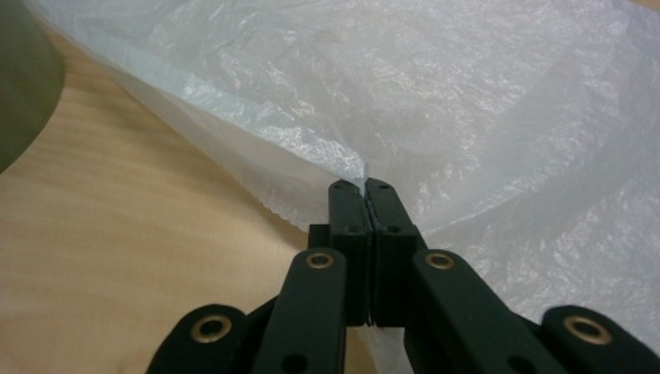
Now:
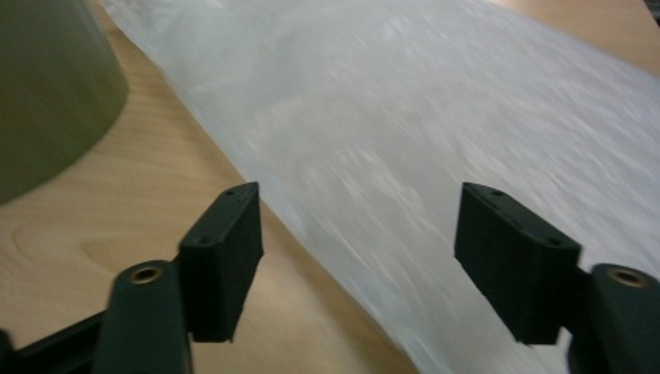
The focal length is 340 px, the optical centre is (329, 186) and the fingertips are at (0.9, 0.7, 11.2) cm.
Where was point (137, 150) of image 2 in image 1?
[68, 173]
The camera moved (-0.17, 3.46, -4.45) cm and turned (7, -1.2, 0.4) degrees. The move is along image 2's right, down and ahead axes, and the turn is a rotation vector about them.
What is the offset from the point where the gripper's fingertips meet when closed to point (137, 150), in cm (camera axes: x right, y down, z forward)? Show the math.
Same point in image 1: (68, 173)
Lens distortion: small
Corrected for the turn = (68, 173) rotated by (-7, 1.2, -0.4) degrees = (78, 216)
Parallax in y = 216 - 150 = 66 px
Pixels from centre = 216 - 186 = 30 px
Depth = (focal length * move down - pixels from centre * move ahead) / parallax = (340 * 3.46 - 30 * (-4.45)) / 66 = (1176.4 - (-133.5)) / 66 = 1309.9 / 66 = 19.8 cm
Right of the camera = (x - centre x) * depth / focal length = (137 - 329) * 19.8 / 340 = -11.2 cm
Down from the camera = (y - centre y) * depth / focal length = (150 - 186) * 19.8 / 340 = -2.1 cm
From the fingertips = (right, down, depth) - fingertips = (-11.2, -2.1, 19.8) - (0.9, 0.7, 11.2) = (-12.1, -2.8, 8.6) cm
If I closed now, would that point be between the fingertips? no
